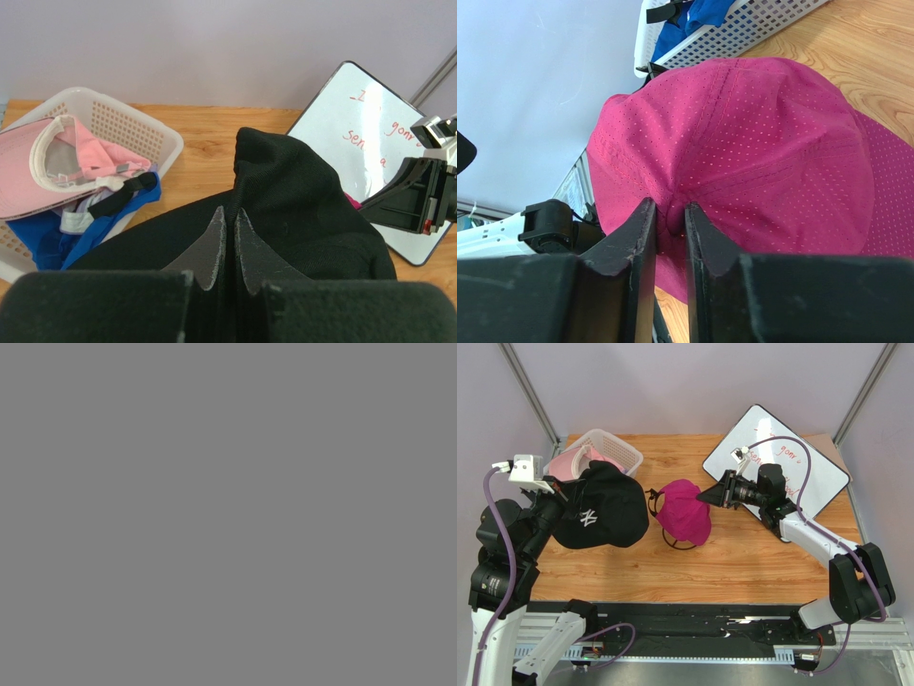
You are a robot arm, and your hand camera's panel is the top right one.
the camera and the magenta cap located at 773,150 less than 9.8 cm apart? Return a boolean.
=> false
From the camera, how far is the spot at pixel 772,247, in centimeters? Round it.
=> about 15 cm
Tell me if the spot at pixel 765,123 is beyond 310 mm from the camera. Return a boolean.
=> false
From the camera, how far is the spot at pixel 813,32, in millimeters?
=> about 410 mm
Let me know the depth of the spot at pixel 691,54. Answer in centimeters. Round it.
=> about 46 cm
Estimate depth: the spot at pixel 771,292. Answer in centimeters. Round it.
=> about 3 cm
